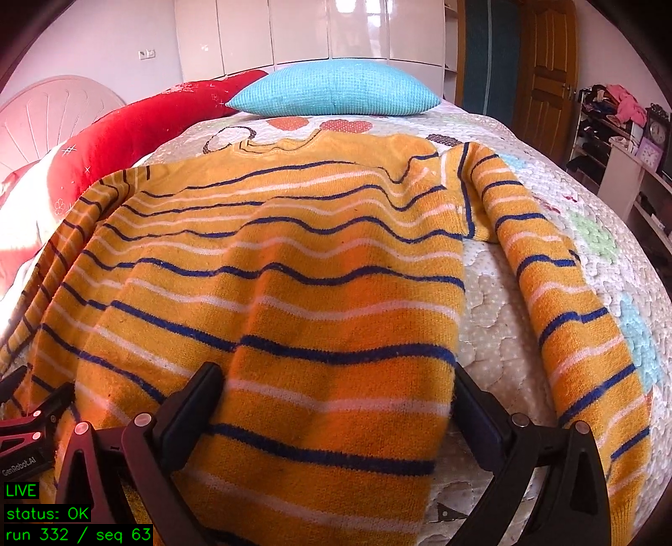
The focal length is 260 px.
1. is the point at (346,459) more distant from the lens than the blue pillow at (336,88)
no
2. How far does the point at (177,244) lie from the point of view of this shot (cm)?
15.8
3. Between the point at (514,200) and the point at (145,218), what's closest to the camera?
point at (514,200)
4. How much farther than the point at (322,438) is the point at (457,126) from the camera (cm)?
32.0
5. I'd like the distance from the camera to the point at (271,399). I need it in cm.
8.5
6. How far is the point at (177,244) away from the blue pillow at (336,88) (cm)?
44.6
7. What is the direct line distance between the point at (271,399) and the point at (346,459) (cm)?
3.4
